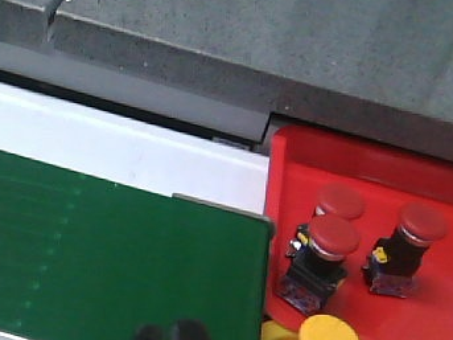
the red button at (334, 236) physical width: 3.6 cm.
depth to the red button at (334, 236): 46.4 cm.
